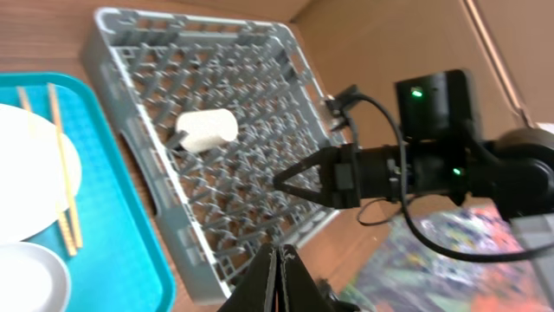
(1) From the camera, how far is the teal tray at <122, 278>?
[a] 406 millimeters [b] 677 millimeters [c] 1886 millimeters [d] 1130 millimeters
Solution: [a] 406 millimeters
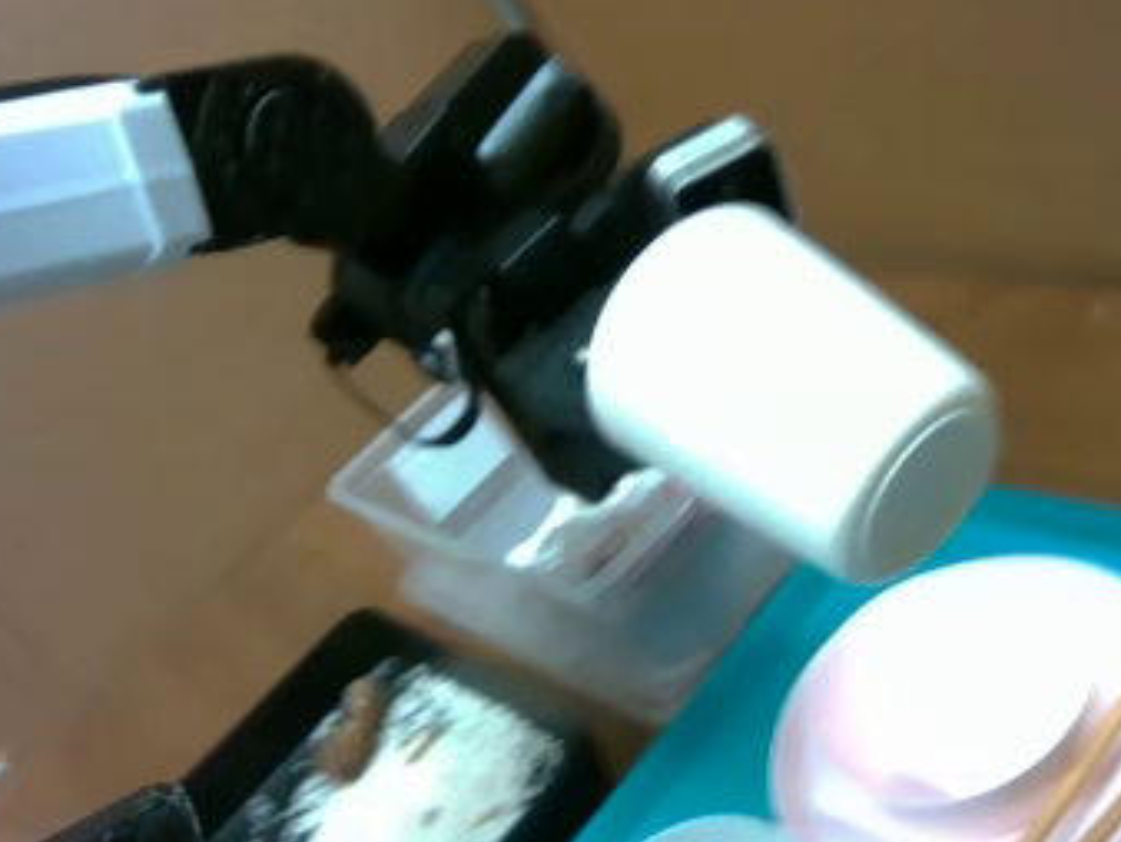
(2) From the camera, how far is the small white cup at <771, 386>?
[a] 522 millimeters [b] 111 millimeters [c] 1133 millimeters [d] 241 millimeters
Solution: [d] 241 millimeters
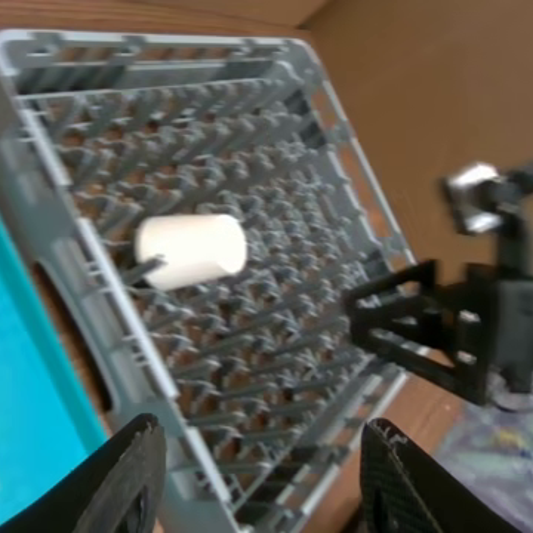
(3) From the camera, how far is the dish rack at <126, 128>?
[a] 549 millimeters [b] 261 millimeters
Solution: [a] 549 millimeters
